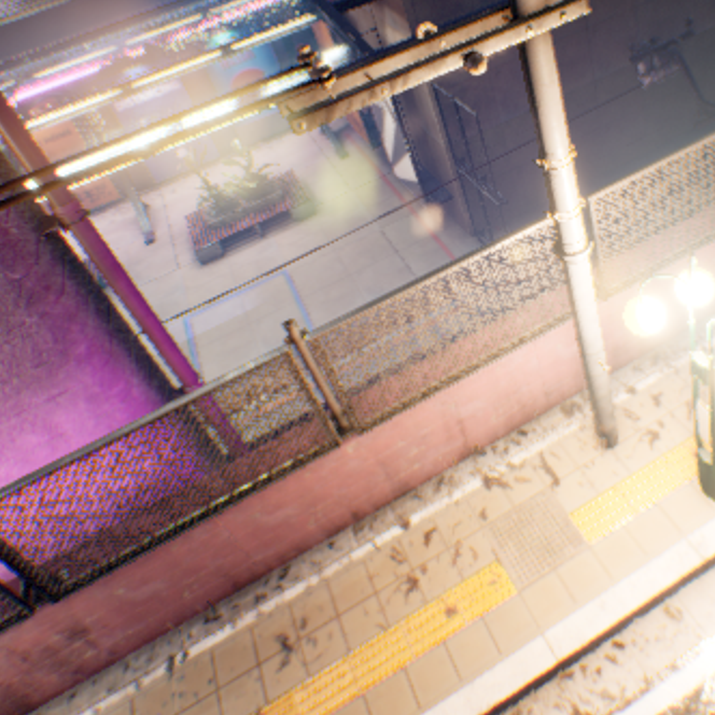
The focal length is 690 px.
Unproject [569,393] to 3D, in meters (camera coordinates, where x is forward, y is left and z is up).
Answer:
(6.79, -2.15, -0.34)

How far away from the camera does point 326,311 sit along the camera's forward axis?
1917cm

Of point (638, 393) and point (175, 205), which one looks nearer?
point (638, 393)

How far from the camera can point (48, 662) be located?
6.53 meters

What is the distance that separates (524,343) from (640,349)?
1.57m

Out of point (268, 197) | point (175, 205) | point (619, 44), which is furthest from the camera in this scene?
point (175, 205)

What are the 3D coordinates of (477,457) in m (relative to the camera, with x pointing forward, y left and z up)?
(6.80, -1.20, -0.93)

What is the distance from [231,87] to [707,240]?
77.5 ft

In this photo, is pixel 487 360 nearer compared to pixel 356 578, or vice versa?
pixel 487 360

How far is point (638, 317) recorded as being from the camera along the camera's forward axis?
14.8ft

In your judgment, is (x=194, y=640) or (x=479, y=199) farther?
(x=479, y=199)

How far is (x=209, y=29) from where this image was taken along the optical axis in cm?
2486

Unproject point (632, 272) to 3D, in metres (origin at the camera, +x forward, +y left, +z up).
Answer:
(6.33, -2.68, 0.82)

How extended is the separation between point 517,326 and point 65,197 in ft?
14.0

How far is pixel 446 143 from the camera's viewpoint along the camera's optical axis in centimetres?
1714

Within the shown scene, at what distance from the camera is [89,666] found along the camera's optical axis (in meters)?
6.74

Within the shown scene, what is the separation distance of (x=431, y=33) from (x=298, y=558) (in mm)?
4807

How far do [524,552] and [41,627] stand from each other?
381cm

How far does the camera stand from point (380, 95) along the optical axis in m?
3.53

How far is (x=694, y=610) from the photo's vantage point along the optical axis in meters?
5.39

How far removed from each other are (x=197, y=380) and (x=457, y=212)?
41.3ft

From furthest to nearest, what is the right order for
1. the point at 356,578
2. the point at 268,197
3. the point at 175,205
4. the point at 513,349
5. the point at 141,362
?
the point at 175,205
the point at 268,197
the point at 141,362
the point at 356,578
the point at 513,349

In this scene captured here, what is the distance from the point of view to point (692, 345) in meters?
4.62
